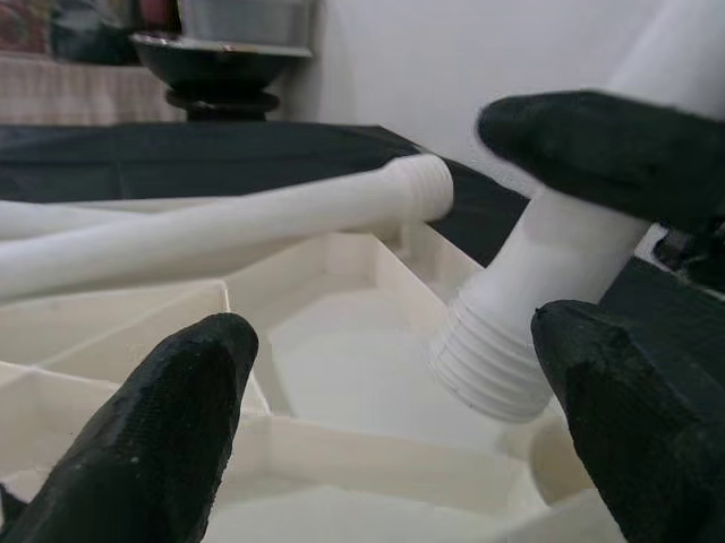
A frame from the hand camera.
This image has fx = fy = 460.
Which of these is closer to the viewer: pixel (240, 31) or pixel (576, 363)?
Pixel (576, 363)
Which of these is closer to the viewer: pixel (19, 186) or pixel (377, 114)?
Pixel (19, 186)
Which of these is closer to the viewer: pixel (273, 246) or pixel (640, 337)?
Pixel (640, 337)
